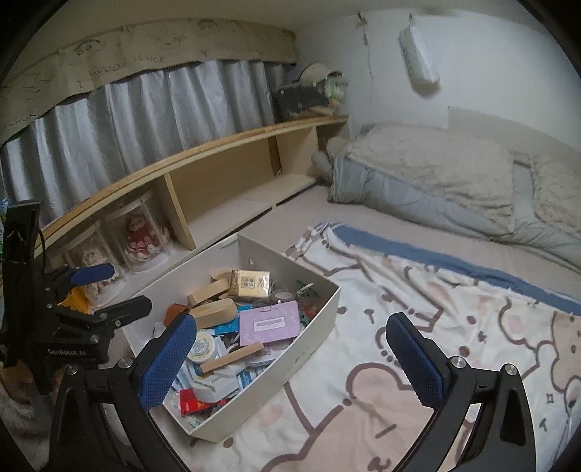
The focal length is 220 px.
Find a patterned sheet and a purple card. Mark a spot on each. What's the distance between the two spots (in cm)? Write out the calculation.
Patterned sheet: at (349, 412), depth ≈ 25.9 cm
Purple card: at (263, 325), depth ≈ 32.6 cm
Difference across the image ≈ 17.9 cm
Depth difference = 32.6 - 25.9 = 6.7 cm
Distance = sqrt(difference across the image^2 + depth difference^2) = sqrt(17.9^2 + 6.7^2) = 19.1 cm
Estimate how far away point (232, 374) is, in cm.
25.6
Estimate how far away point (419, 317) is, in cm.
37.9
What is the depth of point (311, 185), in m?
1.02
